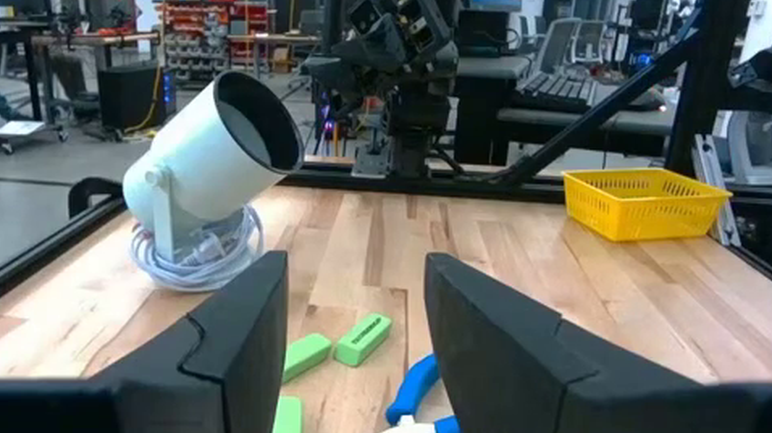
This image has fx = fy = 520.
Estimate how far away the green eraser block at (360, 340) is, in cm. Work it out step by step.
Actual size: about 4.0 cm
Endpoints: (340, 361), (384, 317)
Size in the image = sqrt((384 - 340)^2 + (361 - 317)^2) = 62 px
Depth = focal length * actual size / size in the image = 520 * 4.0 / 62 = 33.5 cm
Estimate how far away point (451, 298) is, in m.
0.09
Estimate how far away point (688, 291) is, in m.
0.37
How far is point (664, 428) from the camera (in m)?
0.04
